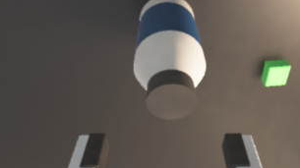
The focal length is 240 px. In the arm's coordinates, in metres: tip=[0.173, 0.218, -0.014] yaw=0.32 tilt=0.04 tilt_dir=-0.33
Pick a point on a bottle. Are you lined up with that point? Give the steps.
Bottle: at (168, 57)
Where the gripper would land: (165, 110)
Offset right in the image ≈ 0.002 m
Offset up in the image ≈ 0.025 m
Image right, in the arm's axes = (cos(yaw), sin(yaw)) = (cos(0.32), sin(0.32)) = (0.949, 0.315)
Image up, in the arm's axes = (-sin(yaw), cos(yaw)) = (-0.315, 0.949)
Move = offset right · image right + offset up · image up = 0.002 · (0.949, 0.315) + 0.025 · (-0.315, 0.949) = (-0.006, 0.024) m
New position = tip + move = (0.173, 0.218) + (-0.006, 0.024) = (0.167, 0.242) m
Length of the move = √((-0.006)² + 0.024²) = 0.025 m
Lined up (within 0.02 m)? 0.025 ≥ 0.02, so no
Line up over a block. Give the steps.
Block: at (275, 72)
Where the gripper would land: (165, 110)
Offset right in the image ≈ 0.116 m
Offset up in the image ≈ -0.046 m, ignoring height (the point only appears above the landing spot because of the viewpoint)
Image right, in the arm's axes = (cos(yaw), sin(yaw)) = (cos(0.32), sin(0.32)) = (0.949, 0.315)
Image up, in the arm's axes = (-sin(yaw), cos(yaw)) = (-0.315, 0.949)
Move = offset right · image right + offset up · image up = 0.116 · (0.949, 0.315) + (-0.046) · (-0.315, 0.949) = (0.125, -0.007) m
New position = tip + move = (0.173, 0.218) + (0.125, -0.007) = (0.298, 0.211) m
Length of the move = √(0.125² + (-0.007)²) = 0.125 m
Lined up before the move (within 0.02 m)? 0.125 ≥ 0.02, so no
